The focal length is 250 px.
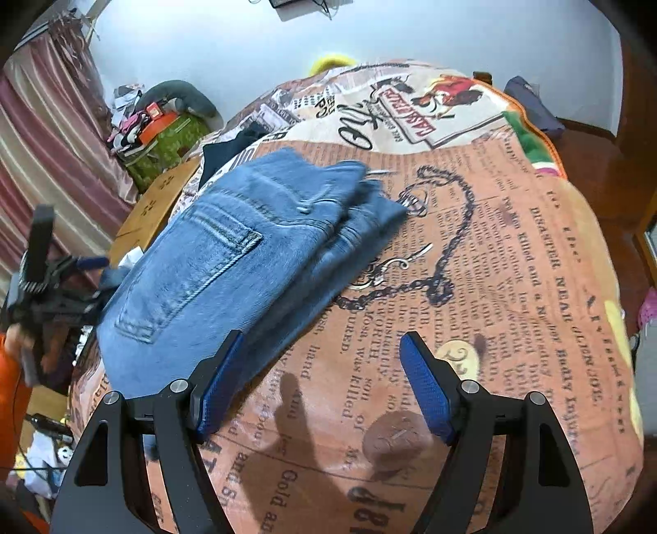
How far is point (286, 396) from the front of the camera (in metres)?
0.143

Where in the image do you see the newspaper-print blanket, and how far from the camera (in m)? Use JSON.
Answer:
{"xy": [513, 288], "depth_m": 0.147}

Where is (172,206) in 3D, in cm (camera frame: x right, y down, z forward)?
(-46.6, -21.0, 67.8)

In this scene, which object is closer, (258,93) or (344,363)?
(344,363)

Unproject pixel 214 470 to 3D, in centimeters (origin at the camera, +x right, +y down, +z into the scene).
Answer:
(-6.5, 12.1, 11.0)

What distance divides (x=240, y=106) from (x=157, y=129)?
0.583 meters

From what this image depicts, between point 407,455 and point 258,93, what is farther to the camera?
point 258,93

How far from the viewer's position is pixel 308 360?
0.161 m

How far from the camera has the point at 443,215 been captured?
0.229m

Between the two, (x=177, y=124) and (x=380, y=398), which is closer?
(x=380, y=398)

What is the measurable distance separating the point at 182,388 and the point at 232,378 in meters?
0.023

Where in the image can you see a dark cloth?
(530, 107)

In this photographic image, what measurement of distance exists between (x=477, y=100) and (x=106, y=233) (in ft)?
6.434

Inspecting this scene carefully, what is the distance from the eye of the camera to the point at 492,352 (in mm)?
124

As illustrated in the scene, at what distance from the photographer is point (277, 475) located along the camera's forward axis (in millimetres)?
109

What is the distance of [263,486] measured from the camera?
10.4 cm

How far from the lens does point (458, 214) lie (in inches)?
8.58

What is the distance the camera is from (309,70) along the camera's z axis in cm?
115.3

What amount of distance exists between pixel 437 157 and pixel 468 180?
88mm
